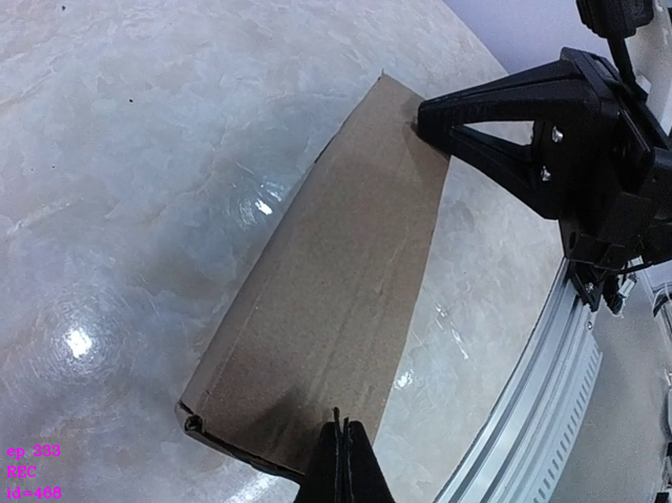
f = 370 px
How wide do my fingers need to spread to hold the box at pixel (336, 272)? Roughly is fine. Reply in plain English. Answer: Close to 5cm.
